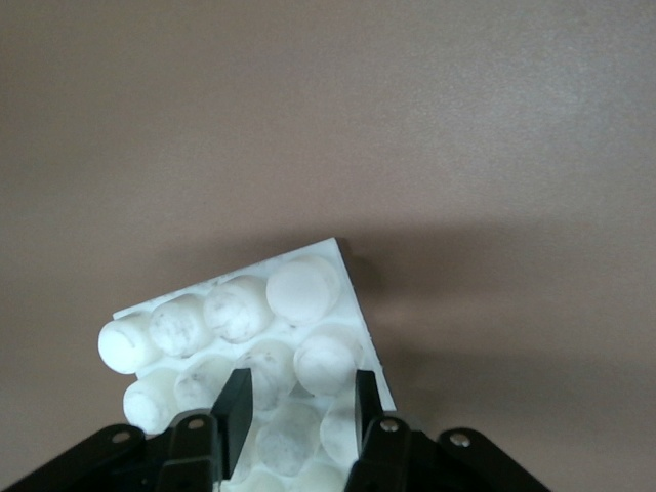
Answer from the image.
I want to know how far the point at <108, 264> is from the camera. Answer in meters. 0.211 meters.
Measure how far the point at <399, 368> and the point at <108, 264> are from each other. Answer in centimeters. approx 16.0 centimeters
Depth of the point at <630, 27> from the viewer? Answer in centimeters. Roughly 13.2 centimeters from the viewpoint.
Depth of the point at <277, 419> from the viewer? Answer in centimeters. It's roughly 16.5 centimeters from the lens.
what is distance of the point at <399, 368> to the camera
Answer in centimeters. Looks like 17.4 centimeters.
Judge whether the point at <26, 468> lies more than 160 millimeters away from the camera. yes
